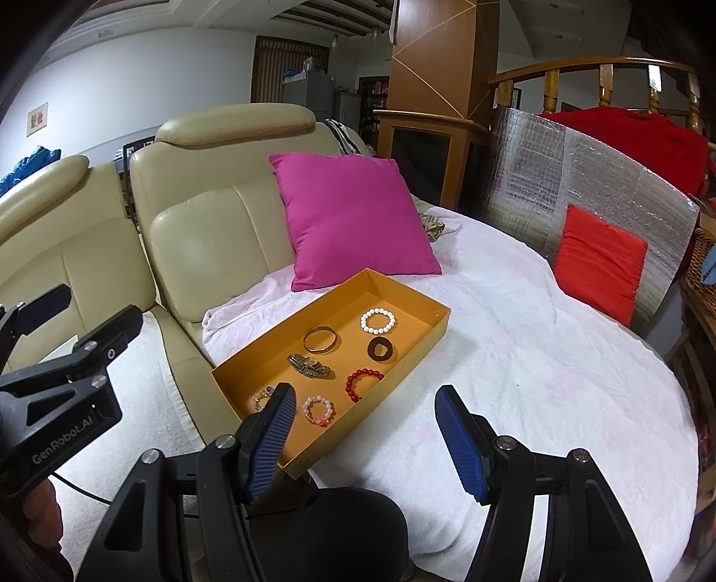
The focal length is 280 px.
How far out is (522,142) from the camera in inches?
33.18

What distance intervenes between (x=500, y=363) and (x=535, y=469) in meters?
0.453

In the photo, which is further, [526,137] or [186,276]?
[526,137]

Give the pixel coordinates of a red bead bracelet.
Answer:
(361,384)

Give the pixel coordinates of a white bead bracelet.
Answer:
[378,321]

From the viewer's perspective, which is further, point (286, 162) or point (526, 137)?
point (526, 137)

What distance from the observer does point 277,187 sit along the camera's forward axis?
2.081 feet

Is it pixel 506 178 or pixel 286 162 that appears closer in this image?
pixel 286 162

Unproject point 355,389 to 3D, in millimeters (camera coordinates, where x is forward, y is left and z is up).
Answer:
(412, 11, -114)

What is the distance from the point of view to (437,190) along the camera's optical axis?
103.5 cm

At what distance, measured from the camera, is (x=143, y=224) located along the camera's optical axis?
0.523 meters

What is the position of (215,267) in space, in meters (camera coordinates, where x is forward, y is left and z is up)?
(0.546, 0.329, 0.108)

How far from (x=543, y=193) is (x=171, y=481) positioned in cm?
132.4

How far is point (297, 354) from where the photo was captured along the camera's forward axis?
17.74 inches

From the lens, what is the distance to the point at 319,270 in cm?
58.8

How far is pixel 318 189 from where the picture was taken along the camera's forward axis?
57.7 cm

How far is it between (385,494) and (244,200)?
66.0cm

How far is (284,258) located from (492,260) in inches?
23.12

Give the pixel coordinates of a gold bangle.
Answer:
(320,339)

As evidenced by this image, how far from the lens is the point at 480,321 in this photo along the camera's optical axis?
552mm
